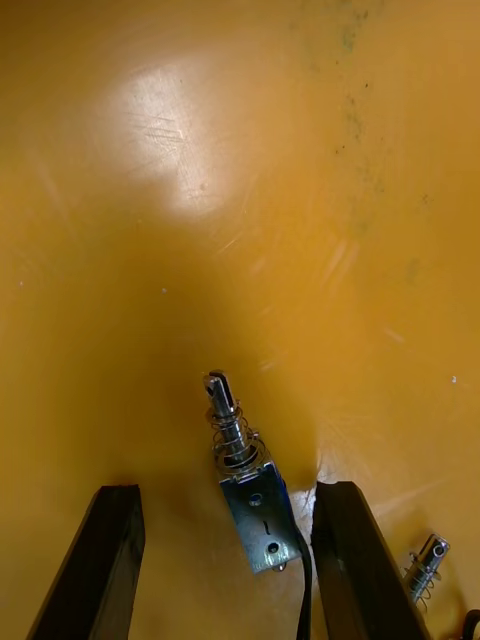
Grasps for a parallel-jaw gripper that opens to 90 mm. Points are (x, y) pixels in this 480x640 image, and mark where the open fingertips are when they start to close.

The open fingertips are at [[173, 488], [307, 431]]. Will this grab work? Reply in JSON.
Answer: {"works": true}

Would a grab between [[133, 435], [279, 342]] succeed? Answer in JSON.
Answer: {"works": true}

